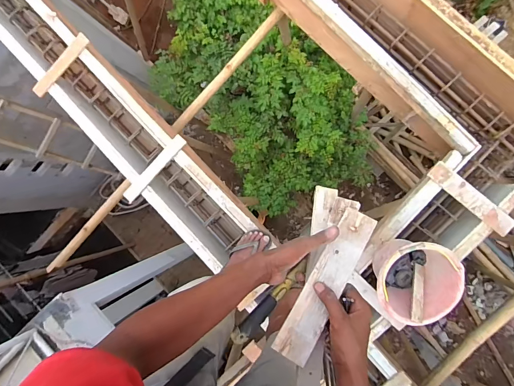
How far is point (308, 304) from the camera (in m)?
0.524
